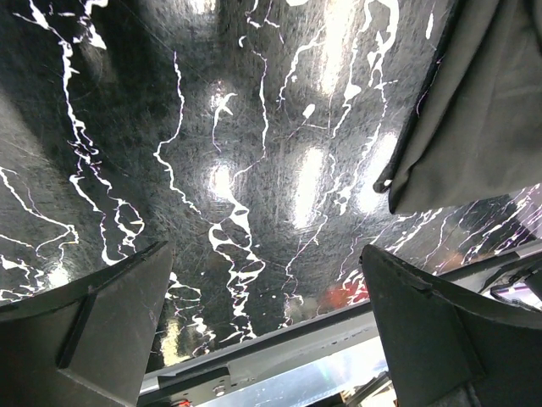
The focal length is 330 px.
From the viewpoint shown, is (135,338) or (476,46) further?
(476,46)

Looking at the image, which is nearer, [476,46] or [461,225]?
[476,46]

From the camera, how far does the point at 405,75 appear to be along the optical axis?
0.150 metres

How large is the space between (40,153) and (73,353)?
80 millimetres

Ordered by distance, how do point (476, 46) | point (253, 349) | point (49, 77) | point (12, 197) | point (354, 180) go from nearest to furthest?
point (49, 77)
point (12, 197)
point (476, 46)
point (354, 180)
point (253, 349)

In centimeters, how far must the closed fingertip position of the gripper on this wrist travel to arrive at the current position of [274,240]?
6.4

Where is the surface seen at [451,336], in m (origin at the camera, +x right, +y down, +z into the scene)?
(0.046, 0.034, 0.085)

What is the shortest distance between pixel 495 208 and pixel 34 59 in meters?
0.356

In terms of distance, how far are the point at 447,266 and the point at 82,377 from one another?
0.405m

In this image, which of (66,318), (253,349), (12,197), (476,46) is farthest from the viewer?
(253,349)

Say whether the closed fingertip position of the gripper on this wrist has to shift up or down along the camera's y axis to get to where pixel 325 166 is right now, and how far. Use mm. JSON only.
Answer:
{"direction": "up", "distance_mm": 41}

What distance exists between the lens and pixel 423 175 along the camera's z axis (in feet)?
0.669

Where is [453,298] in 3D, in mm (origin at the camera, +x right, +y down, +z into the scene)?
(50, 25, 90)

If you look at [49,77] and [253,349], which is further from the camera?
[253,349]

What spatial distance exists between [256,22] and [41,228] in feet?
0.400

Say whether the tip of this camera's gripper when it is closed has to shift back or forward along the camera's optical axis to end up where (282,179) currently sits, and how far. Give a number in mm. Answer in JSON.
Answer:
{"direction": "forward", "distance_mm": 24}

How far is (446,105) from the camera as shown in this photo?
6.67 inches

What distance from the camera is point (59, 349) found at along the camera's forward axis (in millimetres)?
65

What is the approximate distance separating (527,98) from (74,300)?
0.250m

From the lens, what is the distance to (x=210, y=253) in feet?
0.654

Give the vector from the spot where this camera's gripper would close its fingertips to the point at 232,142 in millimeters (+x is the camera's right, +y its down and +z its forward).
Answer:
(-15, -47, -5)

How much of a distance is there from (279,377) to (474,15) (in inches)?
19.01

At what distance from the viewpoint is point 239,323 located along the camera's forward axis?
293mm

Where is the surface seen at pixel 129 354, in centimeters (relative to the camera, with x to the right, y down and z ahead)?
(-4.4, 4.6, 10.1)

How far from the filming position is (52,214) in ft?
0.452

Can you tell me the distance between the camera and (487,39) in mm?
149

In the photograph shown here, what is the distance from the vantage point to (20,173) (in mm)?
120
